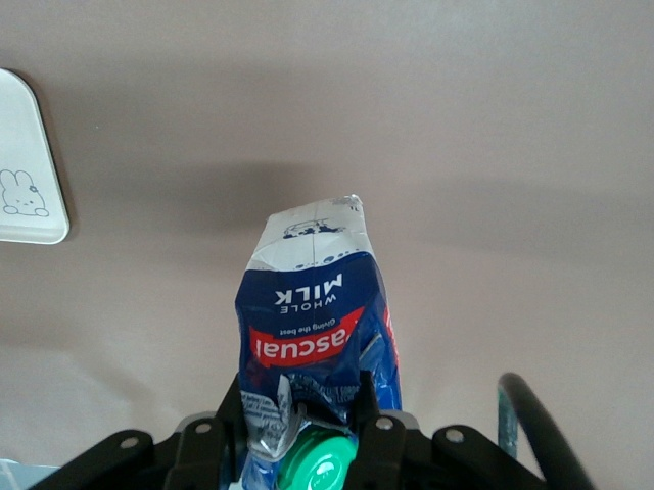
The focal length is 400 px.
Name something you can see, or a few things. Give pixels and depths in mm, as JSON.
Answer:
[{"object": "green cap", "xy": [319, 466], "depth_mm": 127}, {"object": "tray", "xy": [26, 175], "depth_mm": 492}, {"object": "carton", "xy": [317, 328], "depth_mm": 132}]

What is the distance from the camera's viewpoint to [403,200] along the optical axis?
497 millimetres

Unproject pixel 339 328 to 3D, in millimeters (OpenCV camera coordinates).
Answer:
(3, 27, 133)

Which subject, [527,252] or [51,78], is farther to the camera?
[527,252]

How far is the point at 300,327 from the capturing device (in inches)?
5.18

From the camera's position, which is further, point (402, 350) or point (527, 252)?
point (402, 350)

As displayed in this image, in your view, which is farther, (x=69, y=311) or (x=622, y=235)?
(x=69, y=311)

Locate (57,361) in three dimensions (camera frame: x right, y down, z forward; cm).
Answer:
(-46.1, 19.6, 66.4)

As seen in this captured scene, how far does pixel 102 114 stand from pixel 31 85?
81 mm

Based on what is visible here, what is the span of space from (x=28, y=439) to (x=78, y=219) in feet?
1.80

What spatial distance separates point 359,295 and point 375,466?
0.06 metres

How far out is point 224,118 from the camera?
45.7cm

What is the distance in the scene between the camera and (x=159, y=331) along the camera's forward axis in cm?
61.9

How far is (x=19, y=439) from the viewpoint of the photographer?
0.78 meters

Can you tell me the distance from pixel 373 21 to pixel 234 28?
0.477 ft

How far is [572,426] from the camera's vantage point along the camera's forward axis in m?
0.69

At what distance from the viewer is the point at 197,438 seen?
110 mm

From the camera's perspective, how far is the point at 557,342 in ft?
1.95
